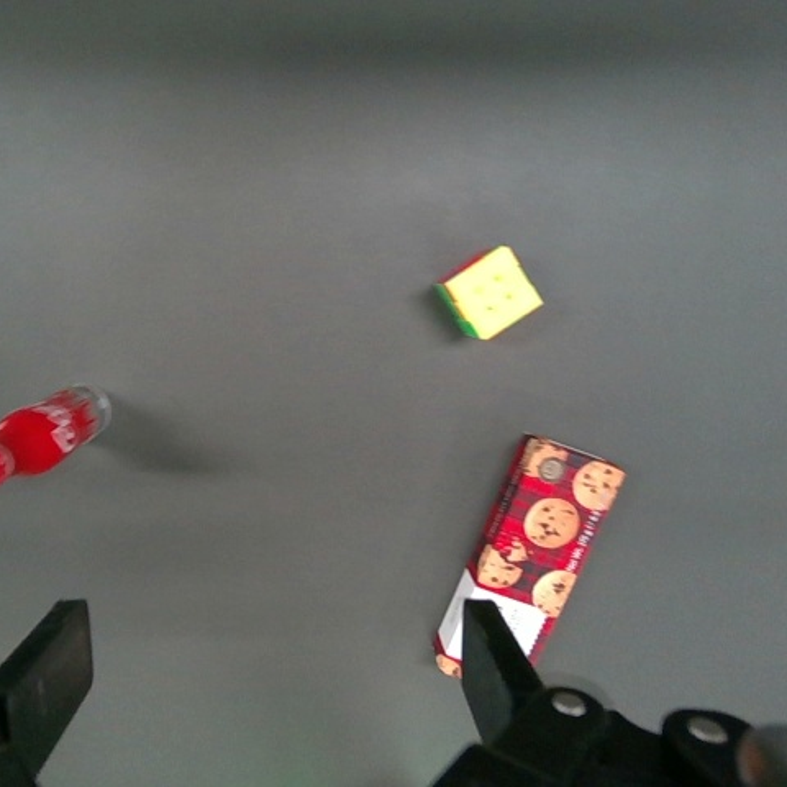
Prompt: How far should you strafe to line up with the bottle?
a. 0.189m to the right
b. 0.189m to the left
Response: b

Prompt: How far should I advance the hand so its fingertips are level with the bottle?
a. 0.513m
b. 0.308m
c. 0.185m
Response: b

